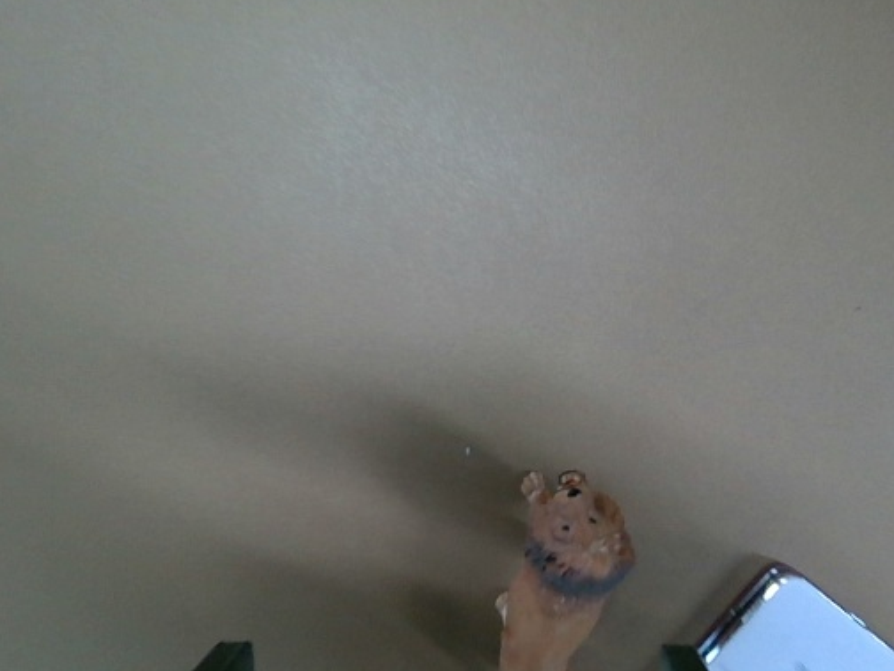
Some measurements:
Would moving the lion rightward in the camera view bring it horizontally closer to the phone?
yes

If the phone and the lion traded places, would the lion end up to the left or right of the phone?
right

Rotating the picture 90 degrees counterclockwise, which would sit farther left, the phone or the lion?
the lion

